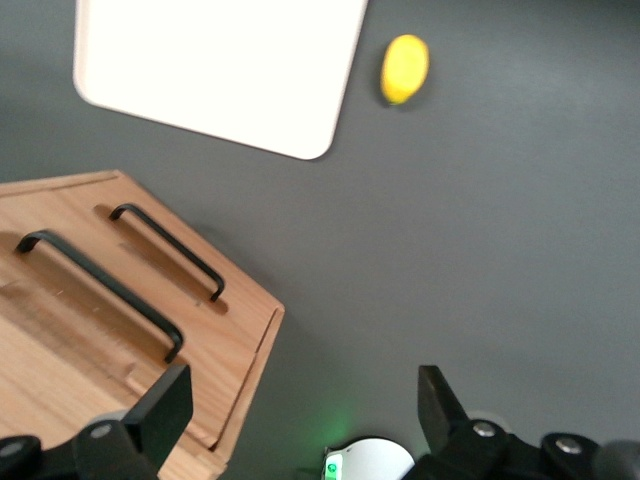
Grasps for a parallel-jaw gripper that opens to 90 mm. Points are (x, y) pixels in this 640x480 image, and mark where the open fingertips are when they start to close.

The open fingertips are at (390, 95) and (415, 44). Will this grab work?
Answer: No

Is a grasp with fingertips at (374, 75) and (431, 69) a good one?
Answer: Yes

